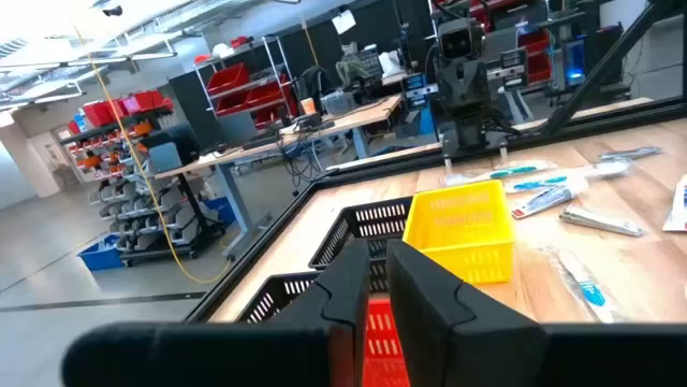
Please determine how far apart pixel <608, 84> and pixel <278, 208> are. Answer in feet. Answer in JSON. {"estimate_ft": 11.8}
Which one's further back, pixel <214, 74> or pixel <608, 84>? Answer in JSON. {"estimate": "pixel <214, 74>"}
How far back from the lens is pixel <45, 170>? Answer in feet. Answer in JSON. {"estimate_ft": 15.4}
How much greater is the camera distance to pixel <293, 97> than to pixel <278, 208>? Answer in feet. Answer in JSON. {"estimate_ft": 3.9}
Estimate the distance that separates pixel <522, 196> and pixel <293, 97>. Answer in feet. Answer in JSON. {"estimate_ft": 14.6}
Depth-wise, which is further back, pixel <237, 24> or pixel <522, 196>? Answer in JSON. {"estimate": "pixel <237, 24>"}
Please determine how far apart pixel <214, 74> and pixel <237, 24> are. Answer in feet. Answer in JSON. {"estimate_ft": 2.5}
